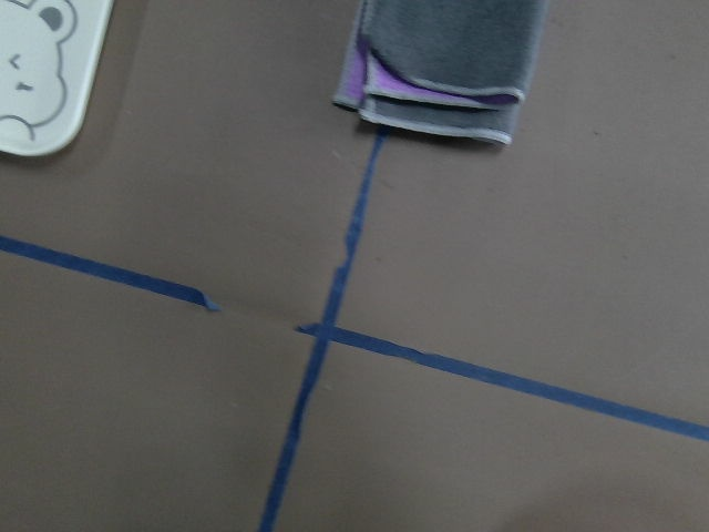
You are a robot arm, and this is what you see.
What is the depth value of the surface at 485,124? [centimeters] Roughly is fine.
33 centimeters

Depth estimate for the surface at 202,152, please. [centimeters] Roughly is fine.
34 centimeters

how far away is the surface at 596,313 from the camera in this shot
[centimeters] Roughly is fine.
35 centimeters

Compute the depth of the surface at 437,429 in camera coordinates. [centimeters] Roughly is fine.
35 centimeters

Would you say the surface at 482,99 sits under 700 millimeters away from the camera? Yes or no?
yes

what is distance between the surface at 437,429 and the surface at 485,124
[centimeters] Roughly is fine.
21 centimeters

